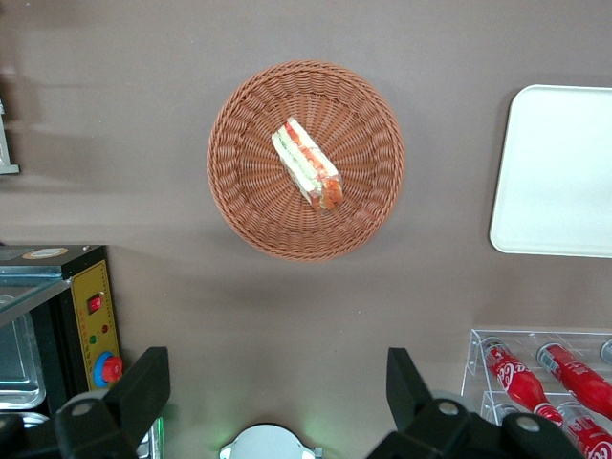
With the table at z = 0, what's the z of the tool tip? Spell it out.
Forty-seven centimetres
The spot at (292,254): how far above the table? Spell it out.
Six centimetres
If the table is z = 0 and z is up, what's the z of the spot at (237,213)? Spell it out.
Four centimetres
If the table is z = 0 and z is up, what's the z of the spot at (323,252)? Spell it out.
Five centimetres
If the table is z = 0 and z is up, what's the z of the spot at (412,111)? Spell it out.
Zero centimetres
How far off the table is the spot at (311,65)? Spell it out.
Five centimetres
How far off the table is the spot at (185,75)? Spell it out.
Zero centimetres
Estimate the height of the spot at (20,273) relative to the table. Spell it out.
Twelve centimetres
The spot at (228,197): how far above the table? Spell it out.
Four centimetres
